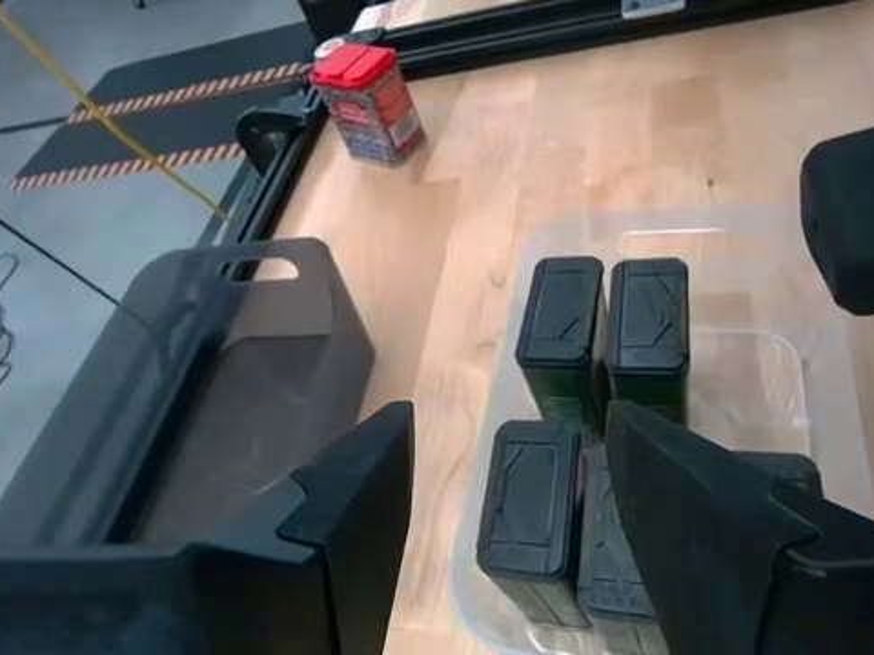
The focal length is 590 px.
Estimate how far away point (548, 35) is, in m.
0.520
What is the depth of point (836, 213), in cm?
18.9
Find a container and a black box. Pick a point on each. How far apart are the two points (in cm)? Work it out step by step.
Container: pixel (769, 381), depth ≈ 29.5 cm
Black box: pixel (530, 517), depth ≈ 20.1 cm
Offset in the image plane ≈ 13.8 cm
Depth offset = 29.5 − 20.1 = 9.4 cm
Straight-line distance = √(offset in the image plane² + depth offset²) = √(13.8² + 9.4²) = 16.7 cm
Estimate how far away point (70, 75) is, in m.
3.512
